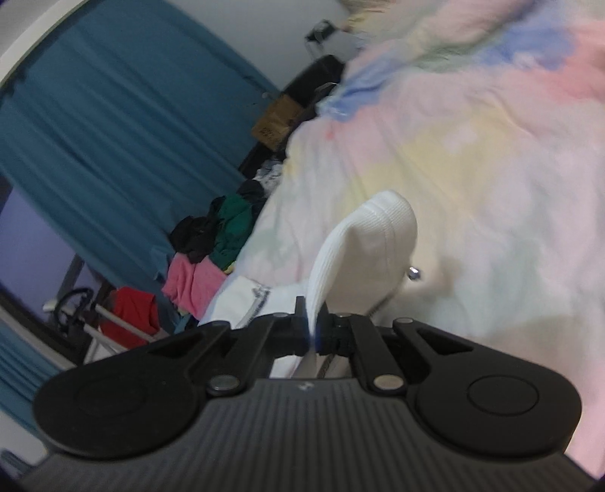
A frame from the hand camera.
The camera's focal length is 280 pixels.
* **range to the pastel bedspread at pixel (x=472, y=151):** 12.2 in
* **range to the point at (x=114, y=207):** 54.1 in
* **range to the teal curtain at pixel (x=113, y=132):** 53.8 in
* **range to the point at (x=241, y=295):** 20.3 in
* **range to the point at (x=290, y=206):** 23.5 in
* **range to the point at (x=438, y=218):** 12.4 in
